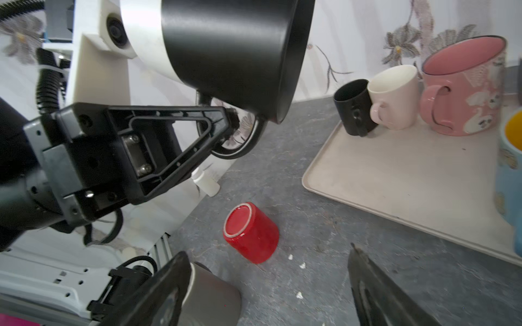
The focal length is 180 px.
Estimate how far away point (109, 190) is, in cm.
12.4
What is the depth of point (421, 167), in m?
0.315
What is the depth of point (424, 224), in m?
0.260
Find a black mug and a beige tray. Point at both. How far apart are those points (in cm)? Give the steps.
Black mug: at (352, 100), depth ≈ 39.4 cm
Beige tray: at (416, 175), depth ≈ 31.0 cm
Difference across the image ≈ 15.9 cm
Depth difference = 39.4 - 31.0 = 8.4 cm
Total distance = sqrt(difference across the image^2 + depth difference^2) = sqrt(15.9^2 + 8.4^2) = 18.0 cm
